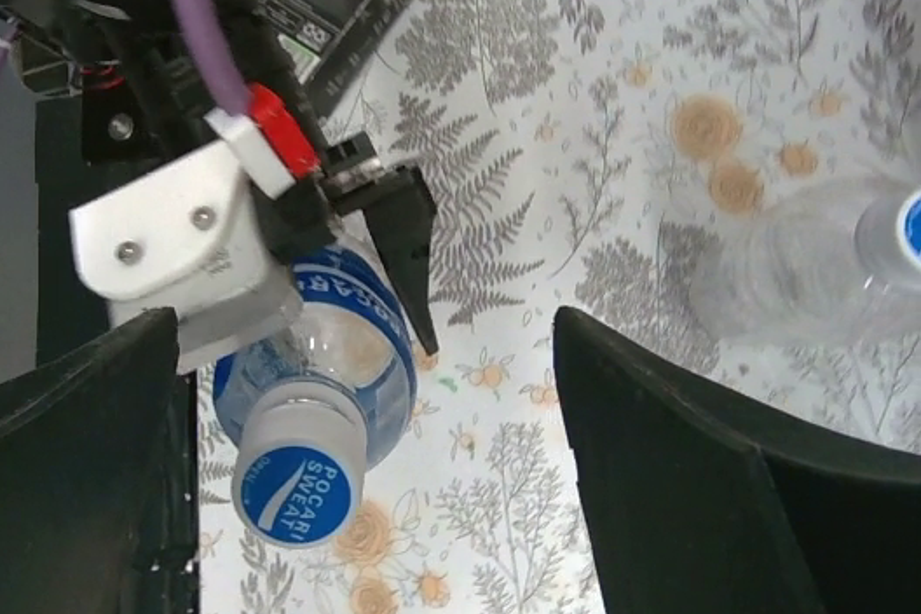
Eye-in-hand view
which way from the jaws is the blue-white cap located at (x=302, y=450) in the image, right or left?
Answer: left
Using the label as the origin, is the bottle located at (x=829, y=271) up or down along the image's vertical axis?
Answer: up
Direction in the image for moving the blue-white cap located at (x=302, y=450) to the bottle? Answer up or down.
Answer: up
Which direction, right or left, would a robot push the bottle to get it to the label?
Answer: left
